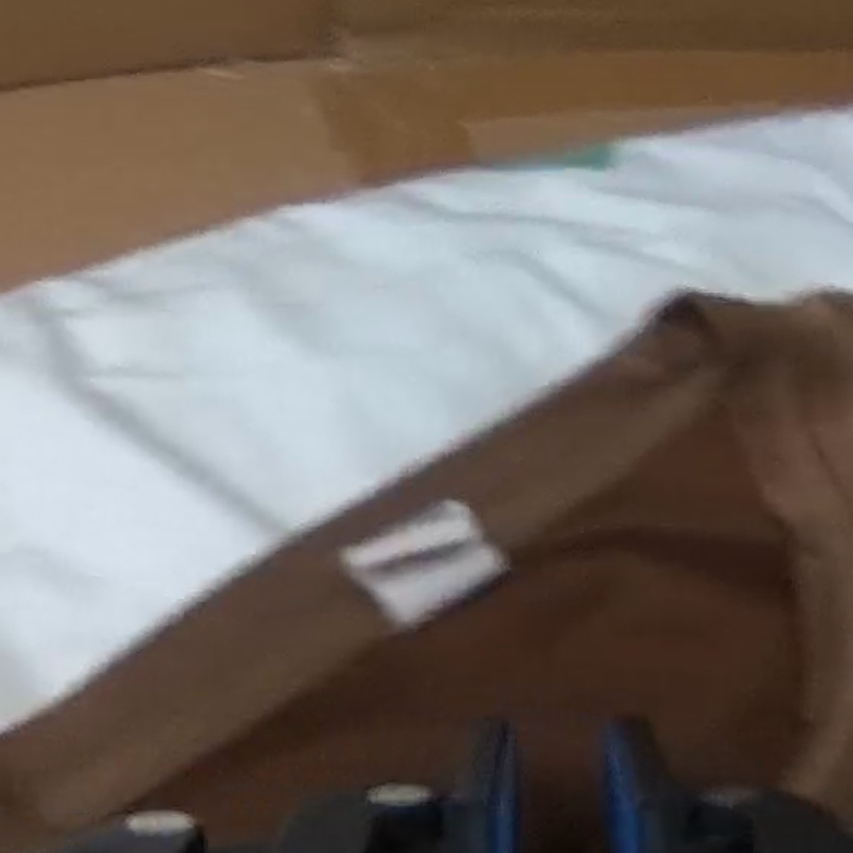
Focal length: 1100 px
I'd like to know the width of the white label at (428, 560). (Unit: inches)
0.9 inches or so.

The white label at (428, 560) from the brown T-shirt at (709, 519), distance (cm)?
~5.3 centimeters

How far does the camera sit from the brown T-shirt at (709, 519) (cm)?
20.4 centimeters, roughly.

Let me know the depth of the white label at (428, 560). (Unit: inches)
Approximately 7.8 inches.

